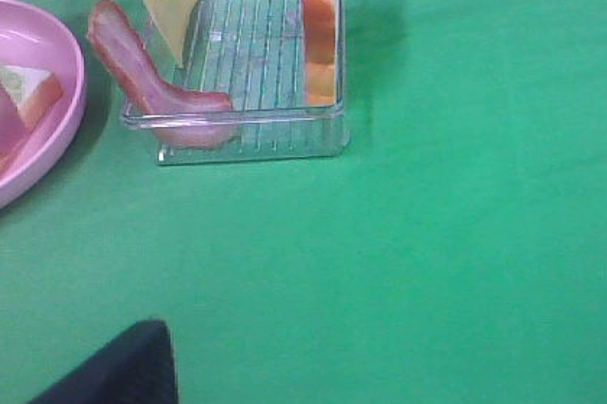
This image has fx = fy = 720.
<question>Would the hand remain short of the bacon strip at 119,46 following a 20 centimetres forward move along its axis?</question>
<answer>yes</answer>
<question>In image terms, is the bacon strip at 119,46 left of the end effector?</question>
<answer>yes</answer>
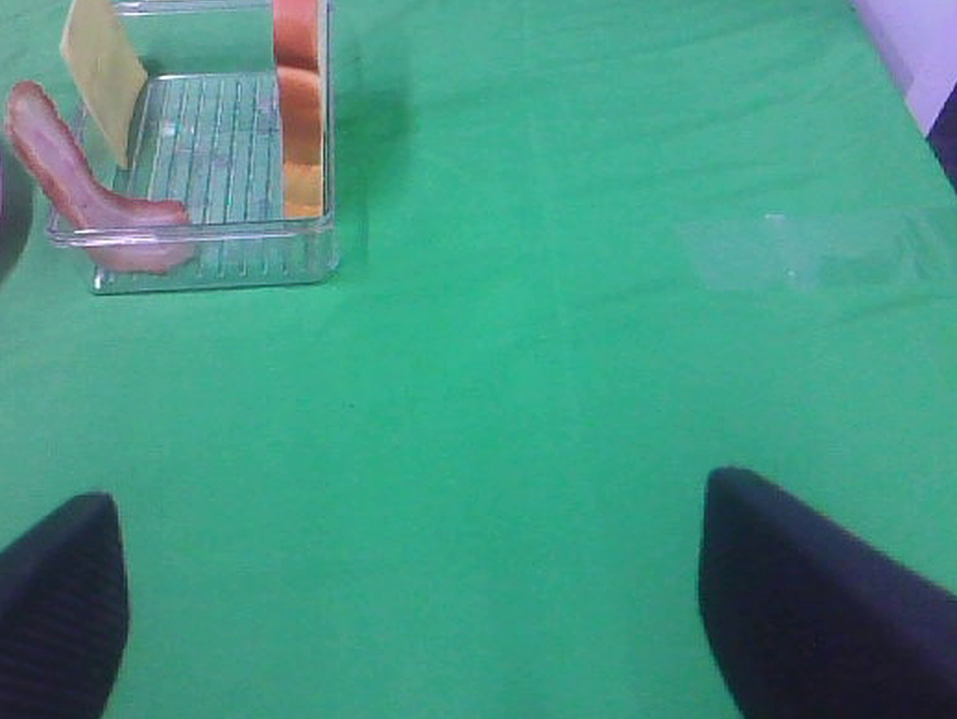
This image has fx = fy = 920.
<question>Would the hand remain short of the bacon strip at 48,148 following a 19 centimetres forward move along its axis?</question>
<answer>yes</answer>
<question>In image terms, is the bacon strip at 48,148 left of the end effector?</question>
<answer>yes</answer>
